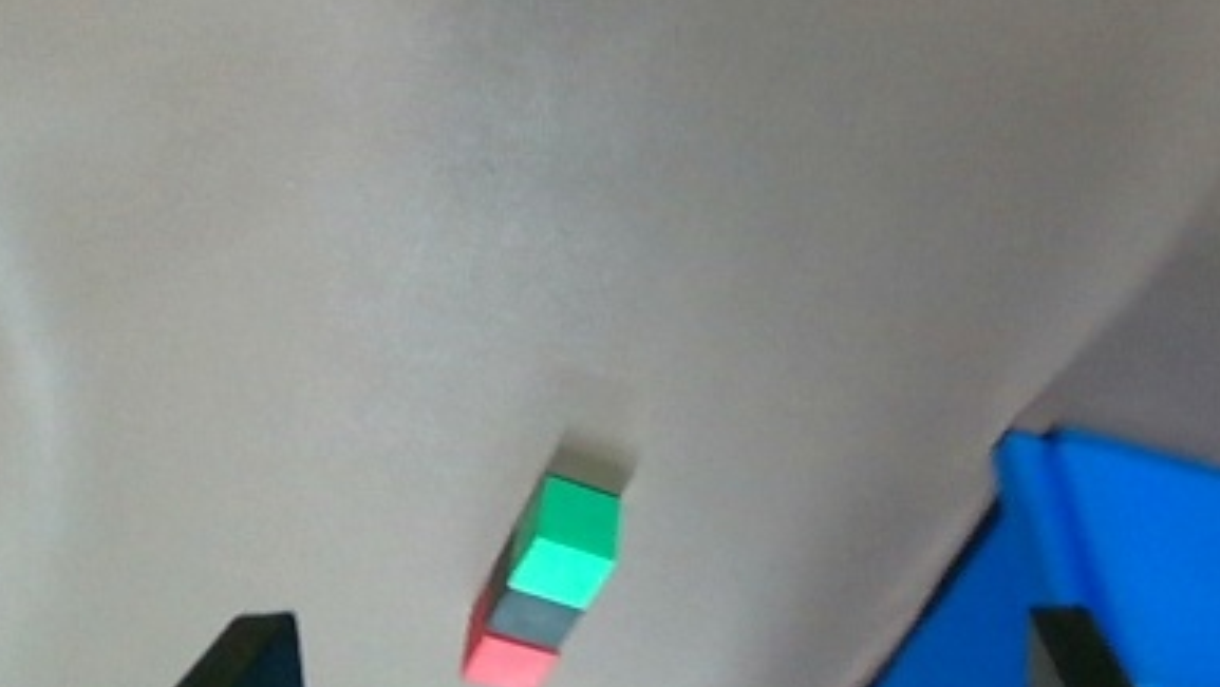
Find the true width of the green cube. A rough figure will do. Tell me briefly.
Around 0.04 meters, I'd say.
